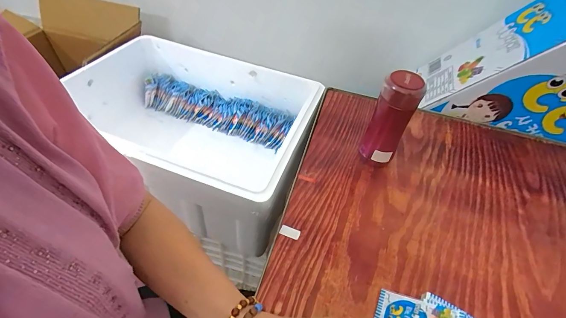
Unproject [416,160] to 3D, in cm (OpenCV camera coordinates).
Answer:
(28.3, 0.2, 62.3)

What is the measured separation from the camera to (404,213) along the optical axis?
52.9 centimetres

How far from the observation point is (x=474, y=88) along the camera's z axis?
2.231 ft

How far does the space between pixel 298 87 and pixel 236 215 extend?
39.5 centimetres

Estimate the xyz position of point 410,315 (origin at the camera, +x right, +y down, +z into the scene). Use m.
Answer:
(0.169, 0.208, 0.390)

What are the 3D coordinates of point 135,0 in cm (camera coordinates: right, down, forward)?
(-44.5, -48.0, 89.1)

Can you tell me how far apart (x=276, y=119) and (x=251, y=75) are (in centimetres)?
13.9

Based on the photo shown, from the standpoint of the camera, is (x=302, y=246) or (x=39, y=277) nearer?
(x=39, y=277)

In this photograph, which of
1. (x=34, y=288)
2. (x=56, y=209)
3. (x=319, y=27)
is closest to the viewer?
(x=34, y=288)

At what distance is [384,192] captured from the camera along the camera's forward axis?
1.841ft

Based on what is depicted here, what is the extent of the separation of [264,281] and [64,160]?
308 mm

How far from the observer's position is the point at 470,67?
0.716 metres

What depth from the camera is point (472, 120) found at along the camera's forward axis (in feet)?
2.454

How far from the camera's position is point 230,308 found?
0.980ft

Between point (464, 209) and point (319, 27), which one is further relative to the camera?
point (319, 27)

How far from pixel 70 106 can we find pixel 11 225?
9.9cm

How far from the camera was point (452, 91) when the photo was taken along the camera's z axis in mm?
713

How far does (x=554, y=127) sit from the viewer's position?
0.687m

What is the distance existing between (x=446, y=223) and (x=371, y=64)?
0.724m

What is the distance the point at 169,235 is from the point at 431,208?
449 mm

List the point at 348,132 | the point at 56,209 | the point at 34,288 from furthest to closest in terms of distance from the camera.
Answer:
the point at 348,132
the point at 56,209
the point at 34,288

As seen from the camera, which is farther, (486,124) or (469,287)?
(486,124)

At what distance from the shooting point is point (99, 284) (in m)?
0.220
